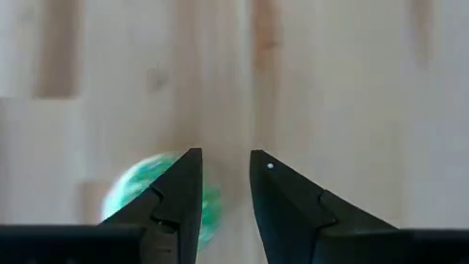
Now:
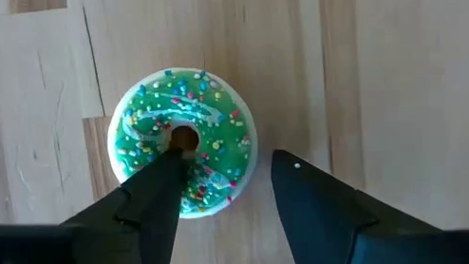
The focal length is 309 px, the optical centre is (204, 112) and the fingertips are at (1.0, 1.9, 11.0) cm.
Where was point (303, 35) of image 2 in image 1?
[242, 131]
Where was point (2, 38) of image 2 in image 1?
[23, 116]
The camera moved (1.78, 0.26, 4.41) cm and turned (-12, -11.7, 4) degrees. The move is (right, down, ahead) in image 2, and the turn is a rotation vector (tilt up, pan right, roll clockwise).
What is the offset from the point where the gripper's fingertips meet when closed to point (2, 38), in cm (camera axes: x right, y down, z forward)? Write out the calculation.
In image 1: (23, 116)
Lens distortion: small
Corrected for the turn = (23, 116) rotated by (12, 11.7, -4) degrees = (96, 63)
Parallax in x = 96 − 2 = 94 px
Pixels from centre = 96 − 204 = -108 px
Depth = (focal length × move right − pixels from centre × move ahead) / parallax = (309 × 1.78 − (-108) × 4.41) / 94 = (550.02 − (-476.28)) / 94 = 1026.3 / 94 = 10.9 cm
Right of the camera = (x − centre x) × depth / focal length = (2 − 204) × 10.9 / 309 = -7.1 cm
Down from the camera = (y − centre y) × depth / focal length = (38 − 112) × 10.9 / 309 = -2.6 cm
Offset = (right, down, depth) − fingertips = (-7.1, -2.6, 10.9) − (1.0, 1.9, 11.0) = (-8.1, -4.5, -0.1) cm
Would the fingertips close on that exact spot? no
